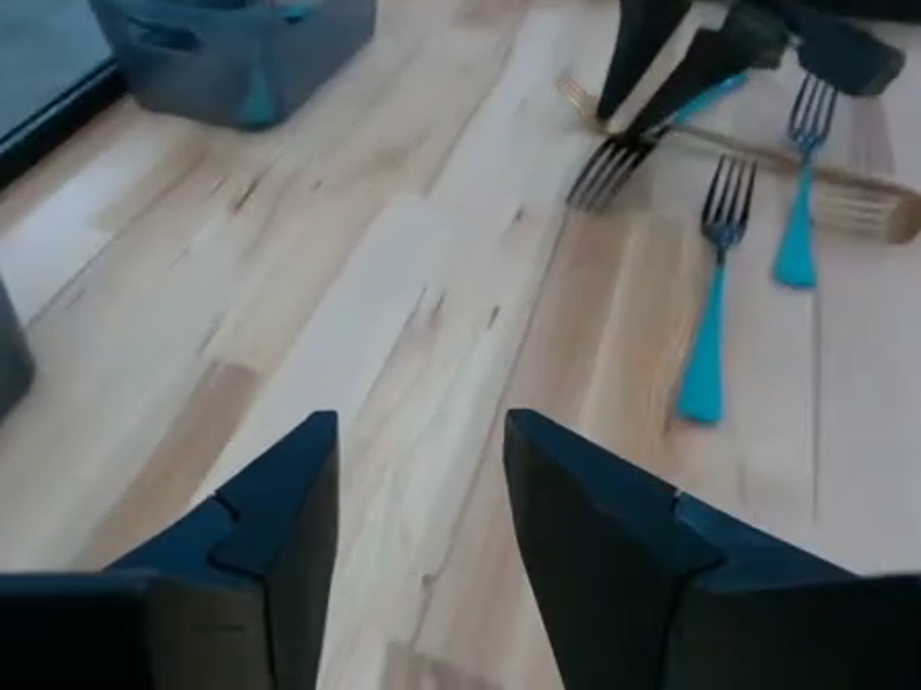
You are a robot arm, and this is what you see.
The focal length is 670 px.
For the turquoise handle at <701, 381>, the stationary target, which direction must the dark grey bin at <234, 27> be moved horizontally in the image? right
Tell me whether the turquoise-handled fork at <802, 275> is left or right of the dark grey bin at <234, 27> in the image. right
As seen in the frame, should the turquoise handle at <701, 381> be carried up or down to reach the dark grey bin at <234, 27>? up
